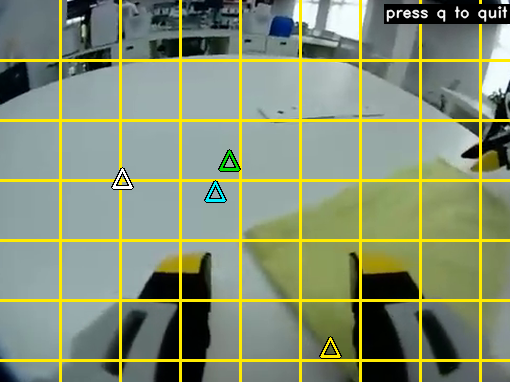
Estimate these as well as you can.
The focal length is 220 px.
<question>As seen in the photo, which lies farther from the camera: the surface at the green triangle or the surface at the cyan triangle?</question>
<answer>The surface at the green triangle.</answer>
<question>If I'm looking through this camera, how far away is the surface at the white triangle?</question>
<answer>Approximately 216mm.</answer>
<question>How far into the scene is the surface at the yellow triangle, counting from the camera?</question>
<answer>Approximately 111mm.</answer>
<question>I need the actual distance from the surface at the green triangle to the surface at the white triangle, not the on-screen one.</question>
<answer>Approximately 128mm.</answer>
